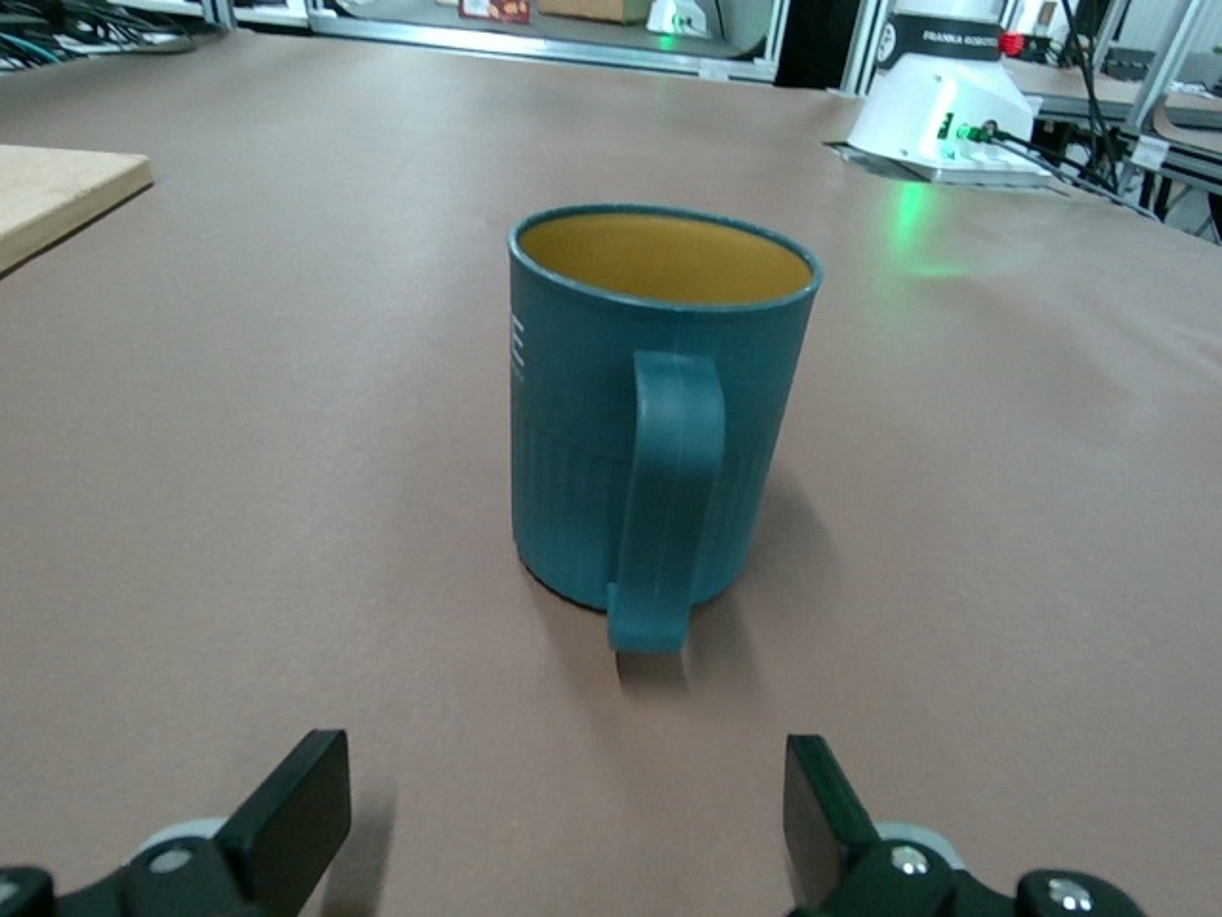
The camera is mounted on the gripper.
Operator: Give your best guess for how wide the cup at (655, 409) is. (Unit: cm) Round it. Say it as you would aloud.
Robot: Seven centimetres
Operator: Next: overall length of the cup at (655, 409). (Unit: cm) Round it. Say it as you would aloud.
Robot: Twelve centimetres
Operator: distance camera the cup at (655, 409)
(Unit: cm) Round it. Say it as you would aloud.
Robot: Fifteen centimetres
